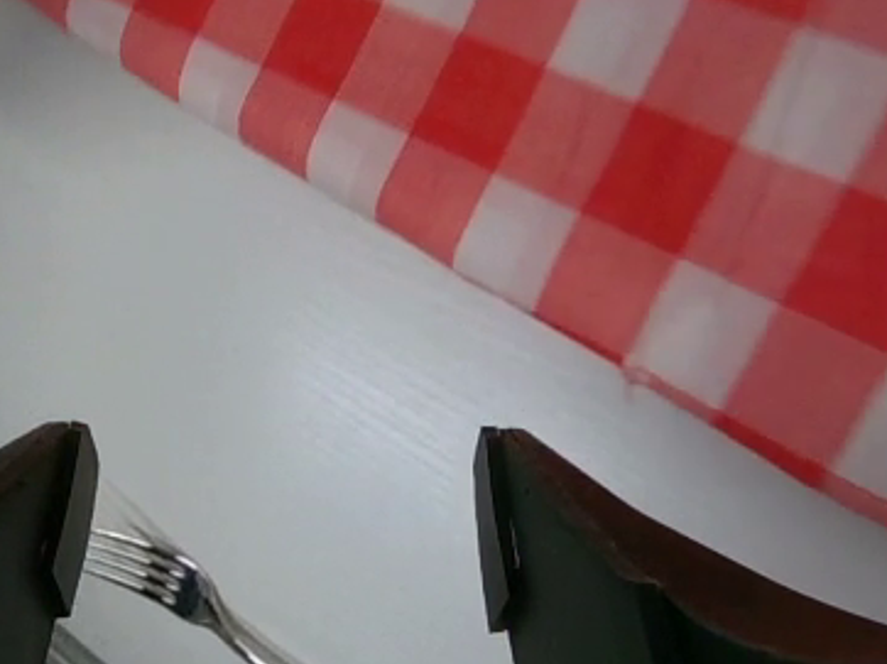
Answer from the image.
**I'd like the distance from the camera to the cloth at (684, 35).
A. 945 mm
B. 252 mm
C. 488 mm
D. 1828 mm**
B. 252 mm

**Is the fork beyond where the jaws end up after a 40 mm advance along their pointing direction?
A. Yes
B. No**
A. Yes

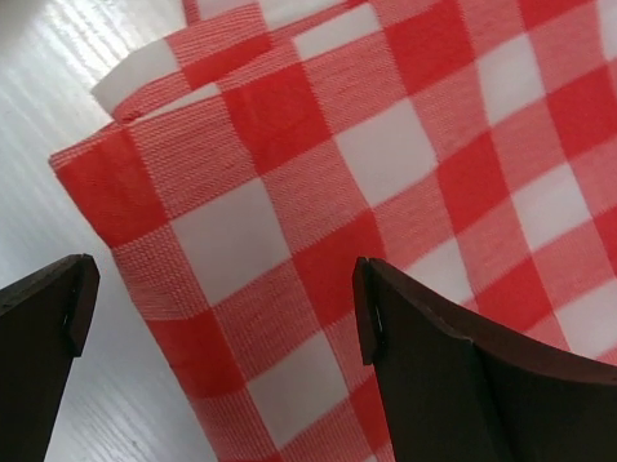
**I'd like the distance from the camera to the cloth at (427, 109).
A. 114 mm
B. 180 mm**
B. 180 mm

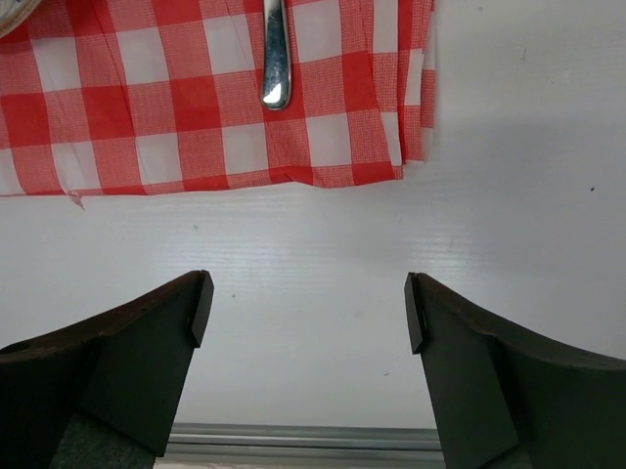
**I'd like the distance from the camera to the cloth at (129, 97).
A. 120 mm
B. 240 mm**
B. 240 mm

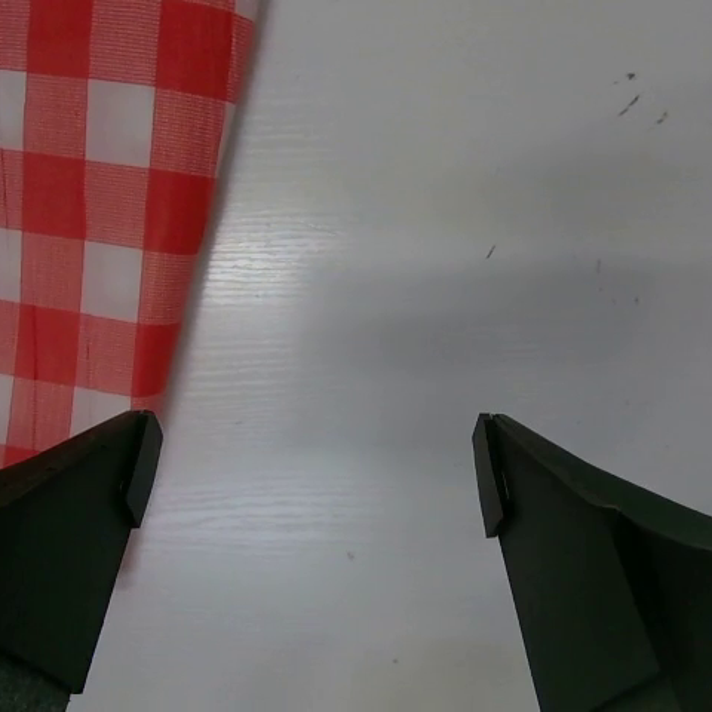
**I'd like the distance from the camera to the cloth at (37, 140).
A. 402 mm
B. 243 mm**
B. 243 mm

